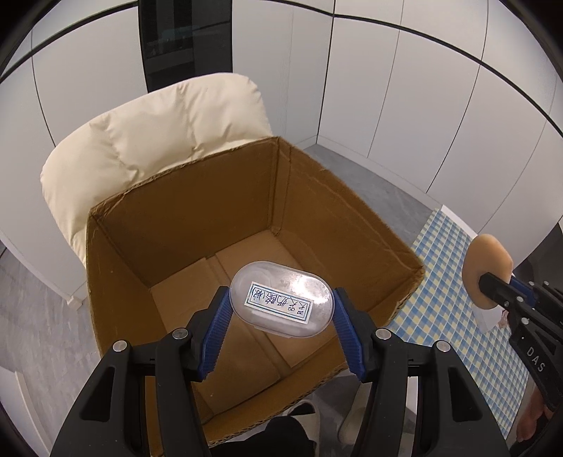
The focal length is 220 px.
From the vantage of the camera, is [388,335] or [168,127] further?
[168,127]

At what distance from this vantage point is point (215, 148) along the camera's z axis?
428mm

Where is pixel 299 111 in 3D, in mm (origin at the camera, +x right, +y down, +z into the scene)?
(123, -796, 1194)

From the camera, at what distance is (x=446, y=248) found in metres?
0.415

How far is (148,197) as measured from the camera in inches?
9.42

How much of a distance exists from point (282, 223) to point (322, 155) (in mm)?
1200

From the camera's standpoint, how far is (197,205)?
0.301m

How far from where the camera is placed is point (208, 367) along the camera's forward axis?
0.069 m

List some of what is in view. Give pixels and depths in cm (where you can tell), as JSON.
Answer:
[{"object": "cream padded armchair", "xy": [158, 141], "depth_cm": 34.6}, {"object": "open brown cardboard box", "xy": [197, 218], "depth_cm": 31.9}, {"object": "clear oval plastic case", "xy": [282, 301]}]

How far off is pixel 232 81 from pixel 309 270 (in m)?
0.435

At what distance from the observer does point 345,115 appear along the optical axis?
48.72 inches

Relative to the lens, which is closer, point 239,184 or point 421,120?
point 239,184

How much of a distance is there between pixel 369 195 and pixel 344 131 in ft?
1.655

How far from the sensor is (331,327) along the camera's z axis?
34.3cm

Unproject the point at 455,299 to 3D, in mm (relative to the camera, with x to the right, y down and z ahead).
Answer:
(374, 131, 332)

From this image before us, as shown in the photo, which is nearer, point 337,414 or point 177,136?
point 177,136

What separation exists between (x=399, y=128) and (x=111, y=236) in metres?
1.406

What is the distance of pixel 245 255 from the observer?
420 millimetres
